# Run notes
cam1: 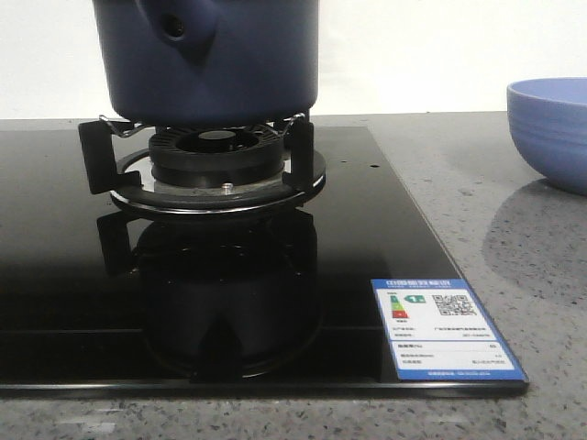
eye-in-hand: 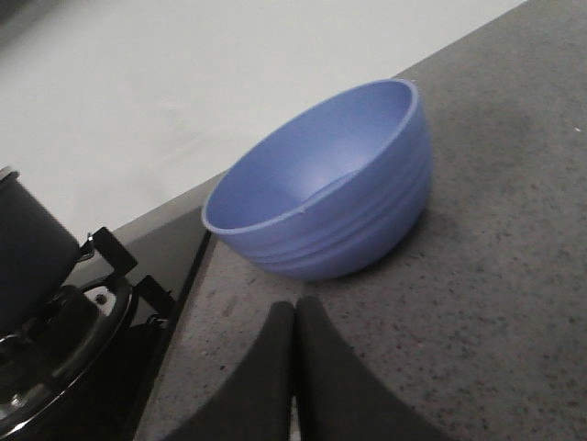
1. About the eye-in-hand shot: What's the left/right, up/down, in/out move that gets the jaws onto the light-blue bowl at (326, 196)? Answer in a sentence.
Reaching the light-blue bowl at (326, 196) means the fingers travel 0.6 inches to the right, 0.2 inches up and 3.7 inches forward.
